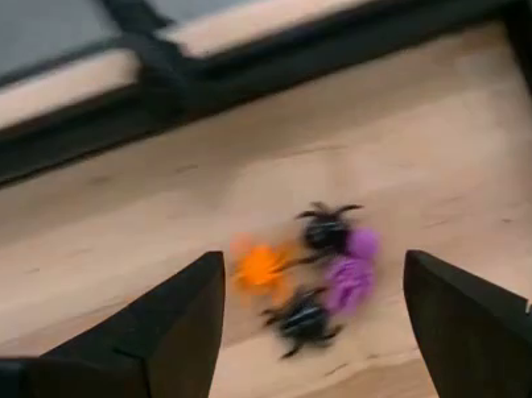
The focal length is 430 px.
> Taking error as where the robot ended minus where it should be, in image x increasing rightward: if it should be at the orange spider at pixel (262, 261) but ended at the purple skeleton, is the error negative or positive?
positive
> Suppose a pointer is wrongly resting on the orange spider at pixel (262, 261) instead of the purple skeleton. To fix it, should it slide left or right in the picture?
right
